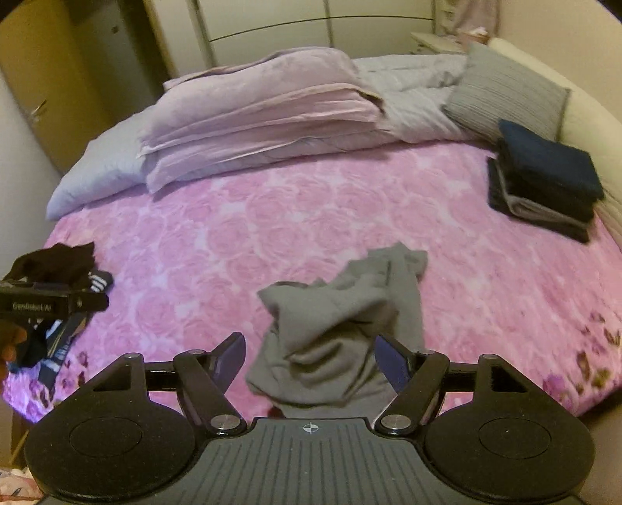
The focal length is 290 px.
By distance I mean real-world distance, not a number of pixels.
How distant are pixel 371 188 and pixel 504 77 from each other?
2.012ft

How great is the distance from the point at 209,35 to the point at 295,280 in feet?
6.520

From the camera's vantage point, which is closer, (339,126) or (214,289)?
(214,289)

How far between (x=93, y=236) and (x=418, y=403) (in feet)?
3.536

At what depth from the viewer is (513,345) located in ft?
1.434

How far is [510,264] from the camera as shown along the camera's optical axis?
535 mm

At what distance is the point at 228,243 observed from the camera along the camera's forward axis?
66.6 cm

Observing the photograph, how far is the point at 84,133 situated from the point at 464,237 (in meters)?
2.696

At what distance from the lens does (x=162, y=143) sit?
726 mm

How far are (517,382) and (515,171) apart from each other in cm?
67.9

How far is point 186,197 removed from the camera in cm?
80.0

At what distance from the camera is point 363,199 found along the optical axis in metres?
0.694

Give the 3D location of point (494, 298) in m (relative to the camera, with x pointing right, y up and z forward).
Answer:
(0.363, -0.054, 0.499)

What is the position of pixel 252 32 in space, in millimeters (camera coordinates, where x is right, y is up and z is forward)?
(-435, 1667, 1467)

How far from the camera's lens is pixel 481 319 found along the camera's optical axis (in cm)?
47.9

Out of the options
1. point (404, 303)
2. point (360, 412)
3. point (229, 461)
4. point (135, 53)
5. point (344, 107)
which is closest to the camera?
point (229, 461)

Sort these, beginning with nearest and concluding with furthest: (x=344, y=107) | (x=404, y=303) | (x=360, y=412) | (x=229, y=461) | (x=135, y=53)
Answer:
(x=229, y=461) → (x=360, y=412) → (x=404, y=303) → (x=344, y=107) → (x=135, y=53)

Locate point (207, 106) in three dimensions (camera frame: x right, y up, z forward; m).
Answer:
(-0.301, 0.463, 0.676)

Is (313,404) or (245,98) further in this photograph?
(245,98)

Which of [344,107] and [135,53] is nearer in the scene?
[344,107]

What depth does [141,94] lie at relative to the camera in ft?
7.047

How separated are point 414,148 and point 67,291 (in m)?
1.064

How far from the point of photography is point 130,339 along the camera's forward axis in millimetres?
539
